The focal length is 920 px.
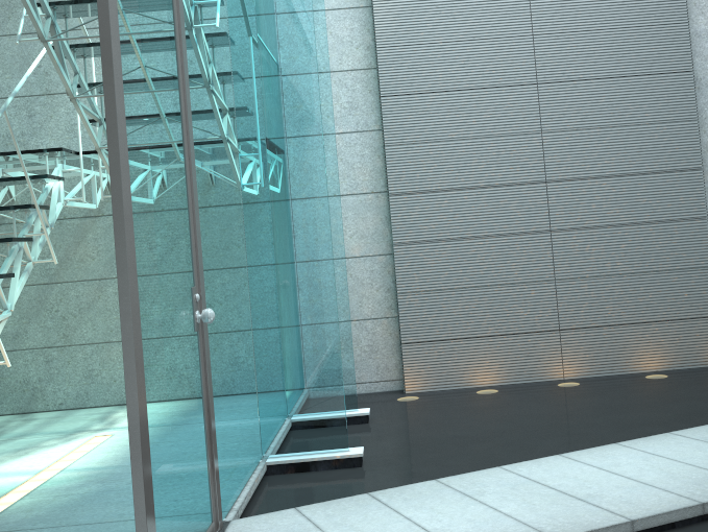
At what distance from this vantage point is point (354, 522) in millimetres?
3068

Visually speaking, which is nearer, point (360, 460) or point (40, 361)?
point (360, 460)

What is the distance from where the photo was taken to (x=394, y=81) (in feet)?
18.9

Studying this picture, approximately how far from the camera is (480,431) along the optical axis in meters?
4.52

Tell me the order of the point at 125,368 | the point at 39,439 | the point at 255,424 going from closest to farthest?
the point at 125,368
the point at 255,424
the point at 39,439

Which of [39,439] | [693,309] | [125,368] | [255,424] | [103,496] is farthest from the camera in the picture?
[693,309]

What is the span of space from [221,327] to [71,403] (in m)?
3.01

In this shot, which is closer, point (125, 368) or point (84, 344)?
point (125, 368)

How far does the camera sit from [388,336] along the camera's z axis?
597cm

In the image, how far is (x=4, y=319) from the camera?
14.1 feet

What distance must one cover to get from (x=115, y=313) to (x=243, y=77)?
8.16ft

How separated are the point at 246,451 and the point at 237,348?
0.41 metres

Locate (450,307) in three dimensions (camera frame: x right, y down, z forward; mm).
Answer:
(607, 256, 5772)

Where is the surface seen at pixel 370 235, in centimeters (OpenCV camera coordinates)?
(11, -20, 596)

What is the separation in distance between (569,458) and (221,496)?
1.33m

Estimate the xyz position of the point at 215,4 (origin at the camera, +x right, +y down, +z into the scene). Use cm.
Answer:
(-57, -108, 379)

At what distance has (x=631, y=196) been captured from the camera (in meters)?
5.70

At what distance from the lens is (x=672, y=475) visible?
322 centimetres

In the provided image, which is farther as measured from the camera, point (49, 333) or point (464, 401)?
point (49, 333)

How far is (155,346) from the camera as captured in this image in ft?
8.32

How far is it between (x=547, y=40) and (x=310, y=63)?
223 cm

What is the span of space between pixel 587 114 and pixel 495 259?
42.6 inches

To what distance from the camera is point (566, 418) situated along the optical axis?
4.61 meters
